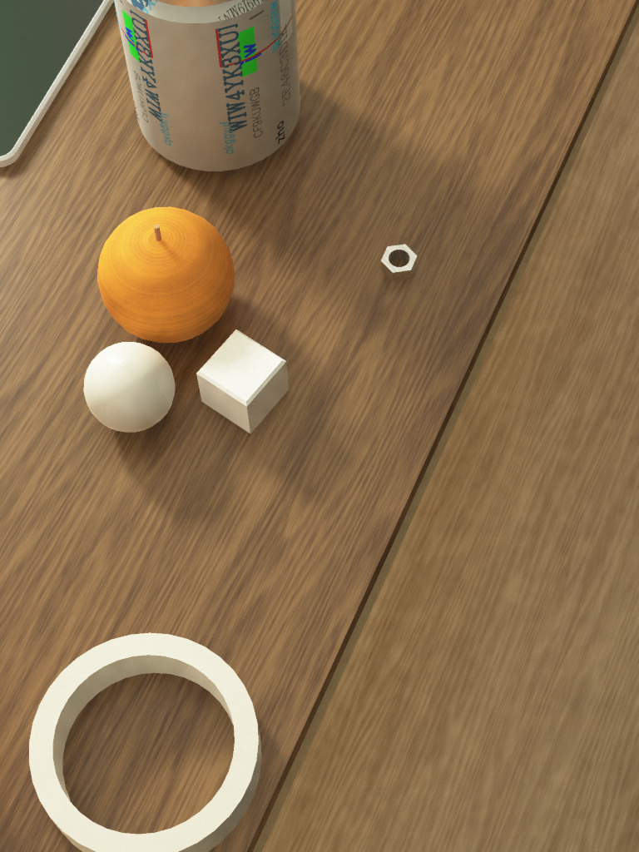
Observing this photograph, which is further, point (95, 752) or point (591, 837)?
point (591, 837)

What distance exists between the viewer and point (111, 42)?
831mm

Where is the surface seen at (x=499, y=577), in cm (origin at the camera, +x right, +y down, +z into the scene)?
(16.6, 14.0, 136.6)

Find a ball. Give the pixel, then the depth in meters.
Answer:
[129,387], 0.681 meters

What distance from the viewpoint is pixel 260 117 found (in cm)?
75.4

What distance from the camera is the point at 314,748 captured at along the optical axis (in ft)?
4.250

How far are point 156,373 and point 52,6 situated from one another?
268 millimetres

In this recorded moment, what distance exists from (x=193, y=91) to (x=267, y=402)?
0.157 meters

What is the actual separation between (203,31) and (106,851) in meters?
0.367

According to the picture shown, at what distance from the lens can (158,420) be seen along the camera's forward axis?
27.54 inches

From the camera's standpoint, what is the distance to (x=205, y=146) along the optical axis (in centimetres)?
76.2

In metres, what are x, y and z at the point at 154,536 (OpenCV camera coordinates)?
(-0.077, 0.051, 0.689)

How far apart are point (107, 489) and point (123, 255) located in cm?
11.0

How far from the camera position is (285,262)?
29.90 inches

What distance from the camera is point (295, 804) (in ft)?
4.176

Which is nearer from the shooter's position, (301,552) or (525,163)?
(301,552)

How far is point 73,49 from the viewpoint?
81.9 cm

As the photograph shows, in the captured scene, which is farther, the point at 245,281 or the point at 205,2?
the point at 245,281
